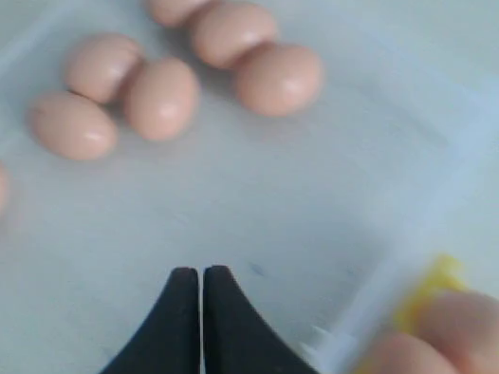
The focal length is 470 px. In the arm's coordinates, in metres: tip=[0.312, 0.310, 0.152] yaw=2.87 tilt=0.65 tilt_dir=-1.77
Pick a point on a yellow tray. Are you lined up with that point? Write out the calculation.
Yellow tray: at (440, 279)
Where the gripper would land if lowered straight down: (204, 307)
Offset right in the picture ~ 0.134 m
Offset up in the picture ~ 0.018 m
Picture right, in the arm's axes = (cos(yaw), sin(yaw)) = (cos(2.87), sin(2.87)) = (-0.963, 0.268)
Picture up, in the arm's axes = (-sin(yaw), cos(yaw)) = (-0.268, -0.963)
Move = offset right * picture right + offset up * picture up = 0.134 * (-0.963, 0.268) + 0.018 * (-0.268, -0.963) = (-0.134, 0.019) m
New position = tip + move = (0.312, 0.310) + (-0.134, 0.019) = (0.178, 0.329) m
Distance to move = sqrt((-0.134)**2 + 0.019**2) = 0.135 m
Lined up (within 0.02 m)? 0.135 >= 0.02, so no
